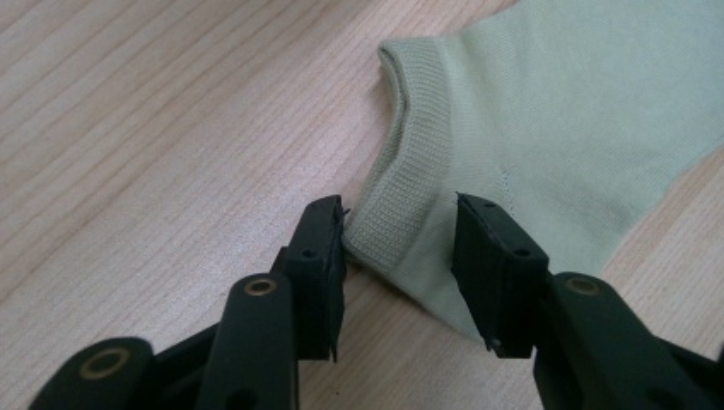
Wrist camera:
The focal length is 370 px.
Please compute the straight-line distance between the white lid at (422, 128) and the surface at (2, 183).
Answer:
not visible
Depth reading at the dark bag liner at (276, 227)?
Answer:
not visible
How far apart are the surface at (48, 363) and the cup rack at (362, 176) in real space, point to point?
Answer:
not in this picture
